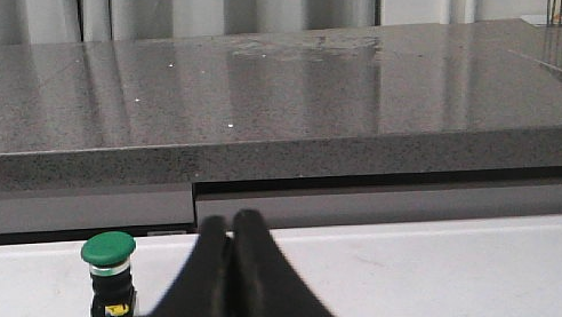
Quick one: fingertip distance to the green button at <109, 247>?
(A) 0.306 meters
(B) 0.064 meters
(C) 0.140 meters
(A)
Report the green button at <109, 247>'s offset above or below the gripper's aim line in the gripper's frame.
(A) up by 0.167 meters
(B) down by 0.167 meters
(B)
